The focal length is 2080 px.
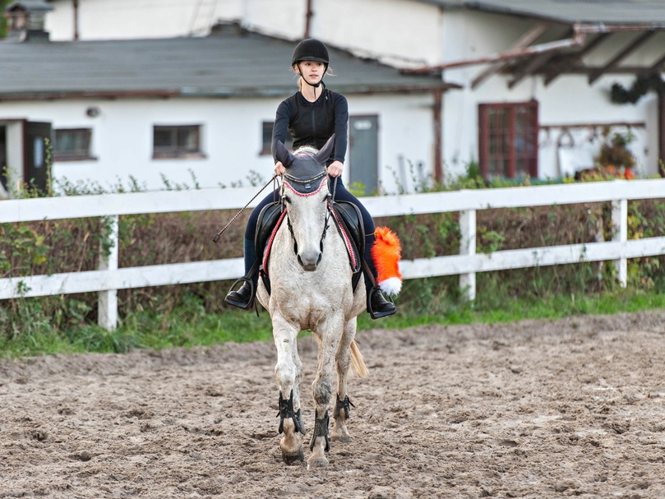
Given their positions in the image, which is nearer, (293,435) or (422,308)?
(293,435)

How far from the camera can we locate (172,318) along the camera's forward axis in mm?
19214

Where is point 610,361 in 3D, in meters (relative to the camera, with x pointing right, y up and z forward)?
(2.38, -0.96, 17.77)

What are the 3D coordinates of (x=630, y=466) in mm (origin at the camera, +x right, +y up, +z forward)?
(1695, -1236, 11834)

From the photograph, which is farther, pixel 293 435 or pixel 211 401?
pixel 211 401

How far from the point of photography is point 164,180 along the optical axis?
20386 mm

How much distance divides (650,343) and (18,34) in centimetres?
3225

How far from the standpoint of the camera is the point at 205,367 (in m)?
17.7

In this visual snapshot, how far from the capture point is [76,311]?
18.6 metres

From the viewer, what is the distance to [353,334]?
1370 centimetres

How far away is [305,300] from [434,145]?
32.1 meters

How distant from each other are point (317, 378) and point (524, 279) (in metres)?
10.3

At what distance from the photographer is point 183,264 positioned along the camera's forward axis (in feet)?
62.3

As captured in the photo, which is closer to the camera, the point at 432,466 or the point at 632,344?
the point at 432,466

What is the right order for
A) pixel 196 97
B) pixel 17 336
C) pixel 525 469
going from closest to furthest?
pixel 525 469, pixel 17 336, pixel 196 97

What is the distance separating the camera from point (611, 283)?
23104mm

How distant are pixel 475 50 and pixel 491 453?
104 ft

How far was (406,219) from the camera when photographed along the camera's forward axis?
21.2m

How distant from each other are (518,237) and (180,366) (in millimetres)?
5780

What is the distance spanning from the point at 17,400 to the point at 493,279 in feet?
26.6

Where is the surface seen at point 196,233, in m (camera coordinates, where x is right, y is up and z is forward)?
(-1.29, 0.15, 19.79)

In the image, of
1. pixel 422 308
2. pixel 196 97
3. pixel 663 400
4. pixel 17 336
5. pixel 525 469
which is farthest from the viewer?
pixel 196 97

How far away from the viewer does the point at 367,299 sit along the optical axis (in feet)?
45.0
